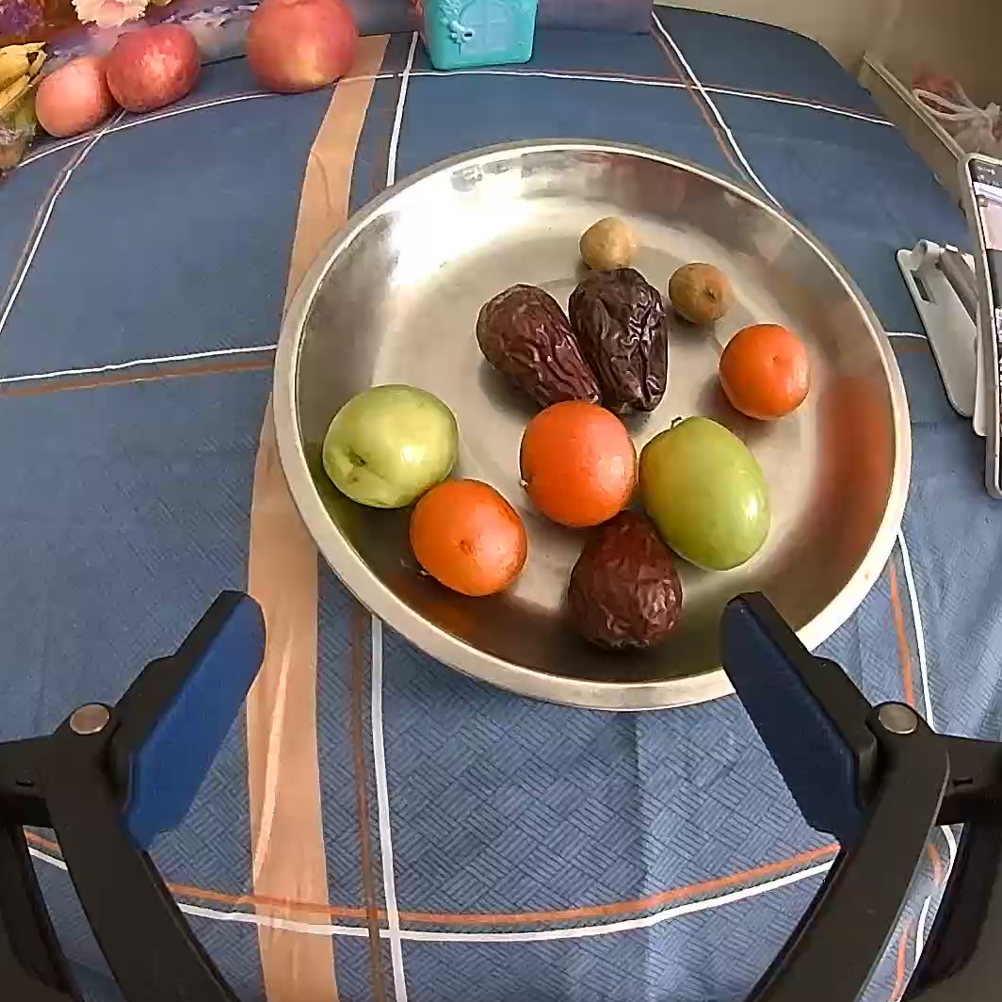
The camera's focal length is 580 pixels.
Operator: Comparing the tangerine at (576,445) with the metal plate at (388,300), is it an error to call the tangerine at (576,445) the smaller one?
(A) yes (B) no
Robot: B
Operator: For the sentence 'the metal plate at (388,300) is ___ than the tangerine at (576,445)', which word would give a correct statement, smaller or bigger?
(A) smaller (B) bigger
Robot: B
